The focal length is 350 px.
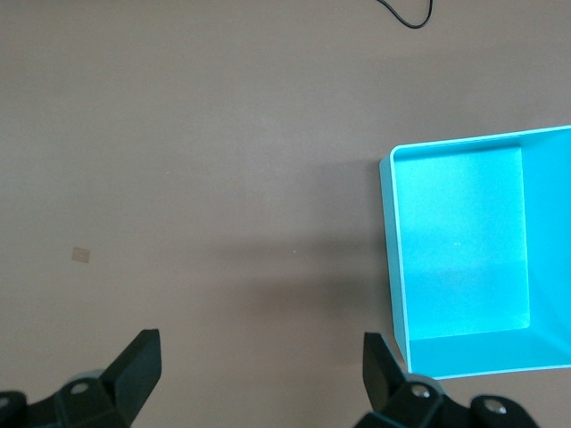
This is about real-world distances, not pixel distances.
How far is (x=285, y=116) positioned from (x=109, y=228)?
0.338 m

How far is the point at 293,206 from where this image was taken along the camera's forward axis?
0.548 m

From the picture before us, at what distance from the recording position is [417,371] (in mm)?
479

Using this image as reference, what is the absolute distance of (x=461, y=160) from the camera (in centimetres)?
53.1

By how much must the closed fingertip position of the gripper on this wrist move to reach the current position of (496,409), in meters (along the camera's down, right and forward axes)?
(-0.007, 0.068, -0.070)

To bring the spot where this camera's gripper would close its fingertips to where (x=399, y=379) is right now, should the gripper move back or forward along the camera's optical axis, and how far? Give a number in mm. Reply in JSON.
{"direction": "back", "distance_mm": 50}

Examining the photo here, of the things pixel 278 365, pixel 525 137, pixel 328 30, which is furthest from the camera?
pixel 278 365

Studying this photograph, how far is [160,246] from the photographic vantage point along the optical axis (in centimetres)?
55.9

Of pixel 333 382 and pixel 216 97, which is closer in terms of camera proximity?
pixel 216 97

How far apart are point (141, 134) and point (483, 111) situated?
1.753ft

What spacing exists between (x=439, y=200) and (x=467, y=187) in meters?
0.047

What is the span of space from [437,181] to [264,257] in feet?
0.974

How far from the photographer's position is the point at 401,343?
506mm

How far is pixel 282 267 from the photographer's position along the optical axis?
1.827ft

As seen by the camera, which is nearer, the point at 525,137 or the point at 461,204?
the point at 525,137

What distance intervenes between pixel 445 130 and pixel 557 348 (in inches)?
13.89

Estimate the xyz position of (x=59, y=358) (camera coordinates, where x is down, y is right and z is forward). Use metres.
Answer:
(0.243, -0.388, 0.581)

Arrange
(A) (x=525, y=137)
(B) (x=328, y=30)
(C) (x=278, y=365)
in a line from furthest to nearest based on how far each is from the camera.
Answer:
1. (C) (x=278, y=365)
2. (B) (x=328, y=30)
3. (A) (x=525, y=137)

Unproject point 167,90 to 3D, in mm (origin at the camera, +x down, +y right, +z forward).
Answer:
(-196, -188, 537)

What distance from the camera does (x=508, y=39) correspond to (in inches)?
20.39

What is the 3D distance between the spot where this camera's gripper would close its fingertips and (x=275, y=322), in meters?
0.418

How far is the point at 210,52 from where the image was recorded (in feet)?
1.742

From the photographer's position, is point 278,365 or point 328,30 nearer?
point 328,30

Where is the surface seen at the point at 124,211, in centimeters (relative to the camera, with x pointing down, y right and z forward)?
(-0.6, -26.4, 55.6)

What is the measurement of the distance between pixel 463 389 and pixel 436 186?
339 millimetres

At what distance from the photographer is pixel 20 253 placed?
56.7 cm

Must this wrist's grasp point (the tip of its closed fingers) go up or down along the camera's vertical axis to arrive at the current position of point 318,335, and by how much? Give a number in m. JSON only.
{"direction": "down", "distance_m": 0.138}
